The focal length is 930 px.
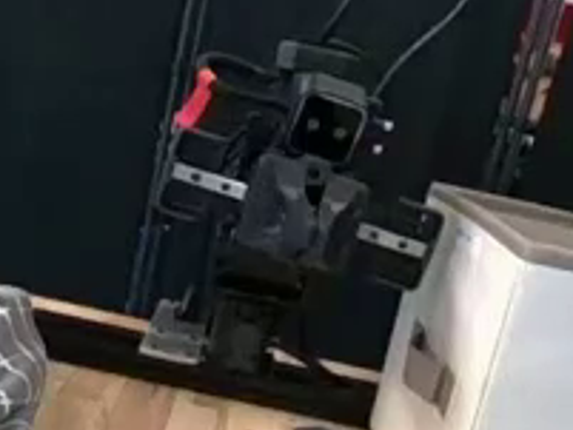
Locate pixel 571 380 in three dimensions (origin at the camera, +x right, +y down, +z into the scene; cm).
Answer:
(14.3, 8.4, 47.1)

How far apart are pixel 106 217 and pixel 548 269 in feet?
3.88

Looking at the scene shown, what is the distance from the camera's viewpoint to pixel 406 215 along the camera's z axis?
618mm

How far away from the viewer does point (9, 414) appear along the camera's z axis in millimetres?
569

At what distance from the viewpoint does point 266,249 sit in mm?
584

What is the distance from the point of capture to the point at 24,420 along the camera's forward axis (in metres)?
0.57

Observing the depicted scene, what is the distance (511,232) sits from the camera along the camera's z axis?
1.649 ft

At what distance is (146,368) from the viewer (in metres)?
0.79

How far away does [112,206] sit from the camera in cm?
155.9

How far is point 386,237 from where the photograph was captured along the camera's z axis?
61.9 centimetres

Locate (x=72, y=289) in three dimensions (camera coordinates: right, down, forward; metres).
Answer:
(-0.372, 0.130, 1.576)

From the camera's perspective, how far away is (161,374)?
0.79 metres

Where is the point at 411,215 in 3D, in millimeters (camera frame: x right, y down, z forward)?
(81, 2, 617)

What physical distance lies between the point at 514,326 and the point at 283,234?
0.538ft
